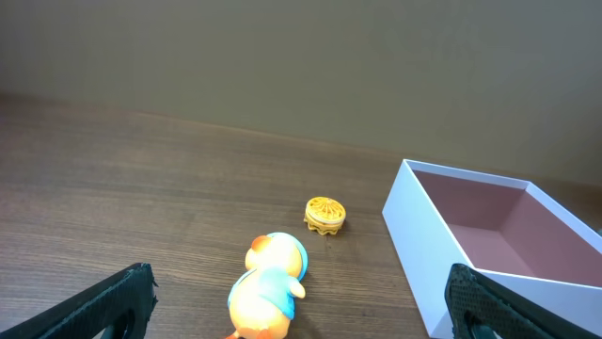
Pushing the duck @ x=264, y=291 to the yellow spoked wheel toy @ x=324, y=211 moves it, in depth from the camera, farther
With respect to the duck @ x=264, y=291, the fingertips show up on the right side of the frame.
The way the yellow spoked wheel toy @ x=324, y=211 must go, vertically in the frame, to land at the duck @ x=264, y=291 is down.
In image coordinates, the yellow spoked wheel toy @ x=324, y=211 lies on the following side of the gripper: right.
